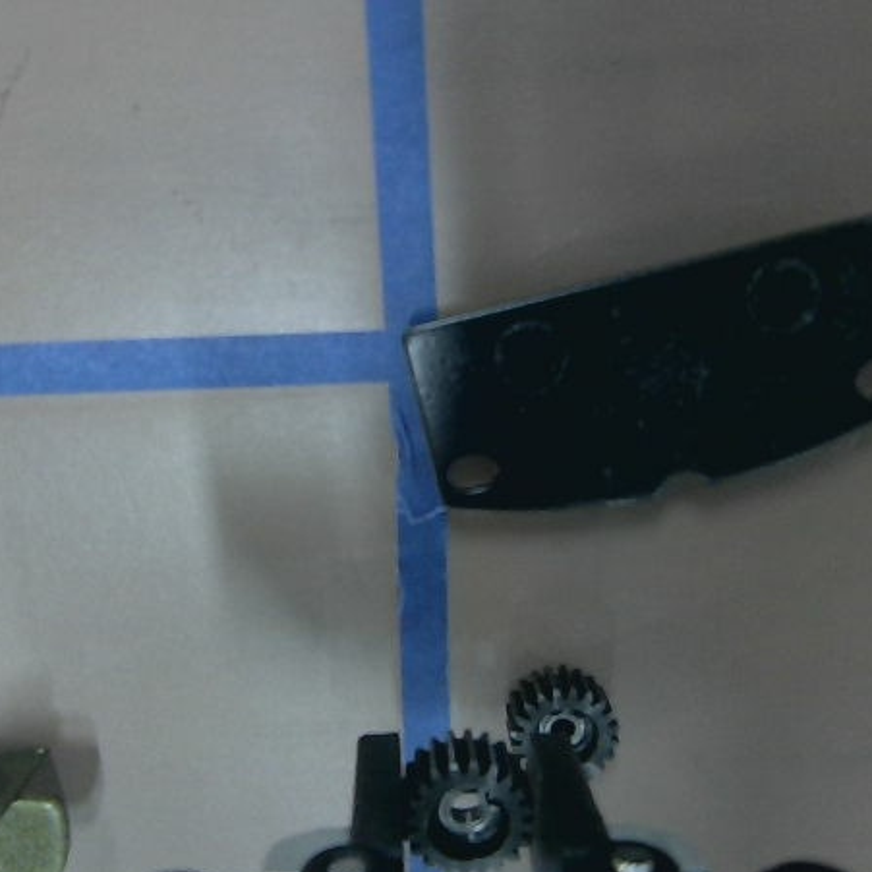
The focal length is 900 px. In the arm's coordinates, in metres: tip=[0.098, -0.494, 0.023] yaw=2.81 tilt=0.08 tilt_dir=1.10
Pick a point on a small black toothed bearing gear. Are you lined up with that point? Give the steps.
Small black toothed bearing gear: pixel (468, 791)
Where the gripper would land: (463, 789)
Error right in the picture: about 0.000 m
Error up in the picture: about 0.005 m
Picture right, in the arm's axes = (cos(yaw), sin(yaw)) = (cos(2.81), sin(2.81)) = (-0.946, 0.326)
Picture up, in the arm's axes = (-sin(yaw), cos(yaw)) = (-0.326, -0.946)
Move = error right * picture right + error up * picture up = 0.000 * (-0.946, 0.326) + 0.005 * (-0.326, -0.946) = (-0.002, -0.005) m
New position = tip + move = (0.098, -0.494) + (-0.002, -0.005) = (0.096, -0.499) m
Distance to move = sqrt((-0.002)^2 + (-0.005)^2) = 0.005 m
Lined up (within 0.02 m)? 0.005 < 0.02, so yes
